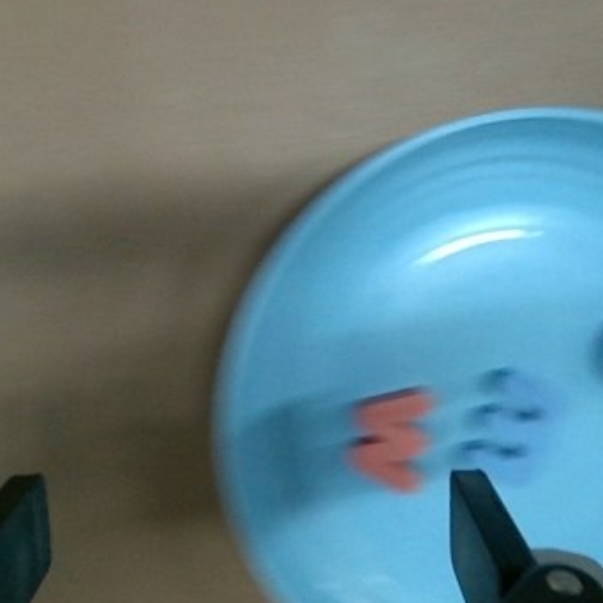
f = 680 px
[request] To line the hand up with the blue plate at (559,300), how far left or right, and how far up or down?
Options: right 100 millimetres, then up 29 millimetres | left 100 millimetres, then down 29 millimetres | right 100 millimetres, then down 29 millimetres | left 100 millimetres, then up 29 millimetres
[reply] right 100 millimetres, then up 29 millimetres
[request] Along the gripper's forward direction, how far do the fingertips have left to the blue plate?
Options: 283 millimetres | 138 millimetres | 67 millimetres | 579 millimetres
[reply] 67 millimetres
